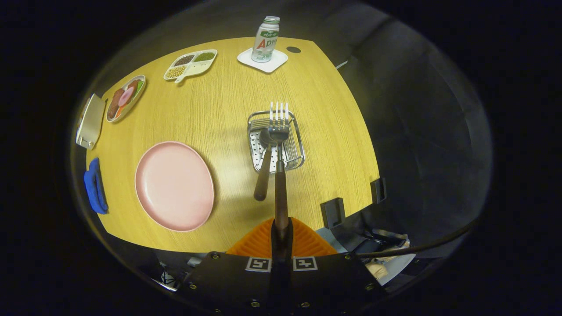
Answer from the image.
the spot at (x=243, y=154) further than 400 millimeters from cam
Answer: No.
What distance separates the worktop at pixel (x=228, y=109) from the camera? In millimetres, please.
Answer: Approximately 286 millimeters.
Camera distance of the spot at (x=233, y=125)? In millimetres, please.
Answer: Approximately 285 millimeters.
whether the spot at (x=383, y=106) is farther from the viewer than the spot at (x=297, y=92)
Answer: Yes.
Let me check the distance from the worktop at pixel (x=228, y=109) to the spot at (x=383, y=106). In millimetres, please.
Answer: Approximately 588 millimeters.
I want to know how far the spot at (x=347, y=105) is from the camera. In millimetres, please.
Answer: Approximately 381 millimeters.
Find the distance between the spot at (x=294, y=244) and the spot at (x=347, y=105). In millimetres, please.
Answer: Approximately 442 millimeters.
